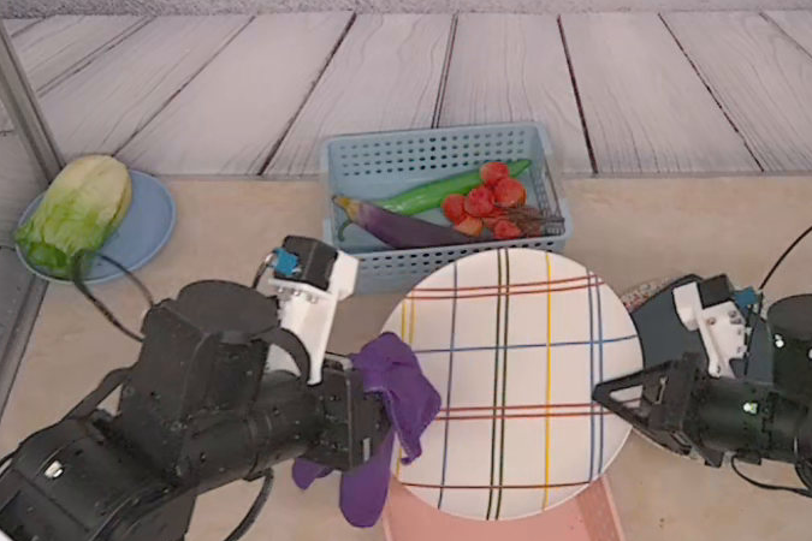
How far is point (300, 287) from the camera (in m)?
0.58
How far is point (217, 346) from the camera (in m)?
0.48
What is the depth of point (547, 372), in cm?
79.7
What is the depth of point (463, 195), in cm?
116.0
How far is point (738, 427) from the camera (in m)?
0.68
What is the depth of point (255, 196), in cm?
124.7
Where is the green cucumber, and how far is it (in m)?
(418, 201), 1.184 m
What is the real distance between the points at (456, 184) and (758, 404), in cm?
60.9
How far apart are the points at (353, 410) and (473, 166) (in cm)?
69.1
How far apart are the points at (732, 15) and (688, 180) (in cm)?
25.0
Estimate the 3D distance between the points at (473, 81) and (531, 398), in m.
0.50
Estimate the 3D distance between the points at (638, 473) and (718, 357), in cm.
27.7
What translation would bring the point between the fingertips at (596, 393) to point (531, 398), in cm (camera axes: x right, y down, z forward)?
-5.4, 0.7, 1.7
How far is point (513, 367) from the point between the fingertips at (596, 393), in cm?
8.0
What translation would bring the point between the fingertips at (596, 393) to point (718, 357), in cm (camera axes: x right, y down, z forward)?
8.8, -3.7, -5.4
